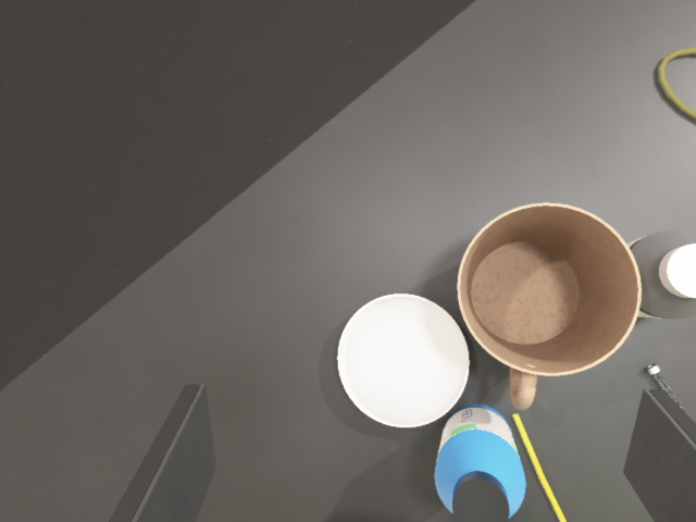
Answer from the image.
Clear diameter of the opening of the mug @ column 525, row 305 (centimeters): 9.6
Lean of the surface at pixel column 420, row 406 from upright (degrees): 51
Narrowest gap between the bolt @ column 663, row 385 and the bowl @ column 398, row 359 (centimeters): 13.1
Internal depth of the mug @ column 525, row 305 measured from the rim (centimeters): 12.3
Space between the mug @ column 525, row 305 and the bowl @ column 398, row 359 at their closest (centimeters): 1.3
